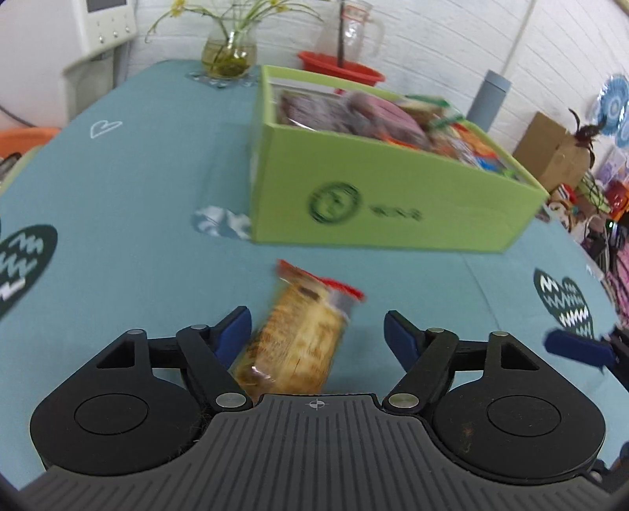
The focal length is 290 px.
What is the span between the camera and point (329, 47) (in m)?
0.50

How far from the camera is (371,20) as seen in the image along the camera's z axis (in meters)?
0.46

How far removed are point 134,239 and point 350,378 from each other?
168 mm

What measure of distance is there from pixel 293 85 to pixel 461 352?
0.28 m

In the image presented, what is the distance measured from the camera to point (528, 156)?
2.467 ft

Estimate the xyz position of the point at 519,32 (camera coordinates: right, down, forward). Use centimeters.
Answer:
(55.7, -59.8, 50.5)

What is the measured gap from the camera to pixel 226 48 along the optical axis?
1.396ft

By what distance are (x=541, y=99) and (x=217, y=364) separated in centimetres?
107.9

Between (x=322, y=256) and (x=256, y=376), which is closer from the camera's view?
(x=256, y=376)

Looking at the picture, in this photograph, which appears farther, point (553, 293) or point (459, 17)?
point (459, 17)

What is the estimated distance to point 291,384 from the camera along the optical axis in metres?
0.12

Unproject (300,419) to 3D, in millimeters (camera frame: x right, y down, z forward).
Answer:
(-4, 37, 54)

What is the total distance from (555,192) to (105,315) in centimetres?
109.7

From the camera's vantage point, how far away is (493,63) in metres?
0.59

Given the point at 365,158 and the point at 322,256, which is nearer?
the point at 365,158

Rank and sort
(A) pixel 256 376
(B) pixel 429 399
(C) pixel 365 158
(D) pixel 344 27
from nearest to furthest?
(B) pixel 429 399 → (A) pixel 256 376 → (C) pixel 365 158 → (D) pixel 344 27

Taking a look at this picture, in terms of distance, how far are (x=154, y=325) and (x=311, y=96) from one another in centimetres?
21.7

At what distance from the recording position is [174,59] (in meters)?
0.51

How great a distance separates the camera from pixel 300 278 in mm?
160

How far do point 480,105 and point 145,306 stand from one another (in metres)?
0.64

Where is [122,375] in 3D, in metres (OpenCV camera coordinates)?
(-0.054, 0.035, 0.061)

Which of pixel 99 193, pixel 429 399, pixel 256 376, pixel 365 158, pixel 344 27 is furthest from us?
pixel 344 27

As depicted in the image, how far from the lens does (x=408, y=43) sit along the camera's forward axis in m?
0.56
